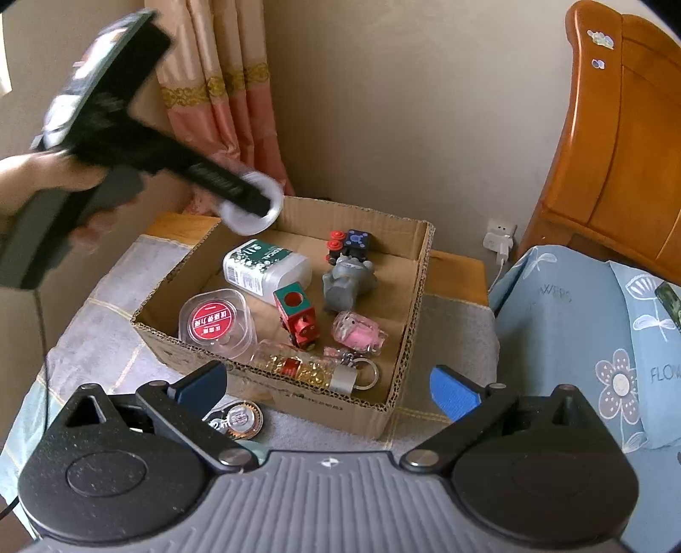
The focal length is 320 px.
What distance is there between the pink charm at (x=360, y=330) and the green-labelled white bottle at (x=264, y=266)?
about 11.9 cm
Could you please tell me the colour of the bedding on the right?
Light blue
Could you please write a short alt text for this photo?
A gripper is held above an open box of small items beside a bed.
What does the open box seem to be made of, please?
Corrugated cardboard
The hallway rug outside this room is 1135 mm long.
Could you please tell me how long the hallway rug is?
1135 mm
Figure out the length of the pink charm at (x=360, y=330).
about 5.2 cm
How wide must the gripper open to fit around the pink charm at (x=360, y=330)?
about 3.3 cm
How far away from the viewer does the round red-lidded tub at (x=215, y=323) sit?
about 29.0 cm
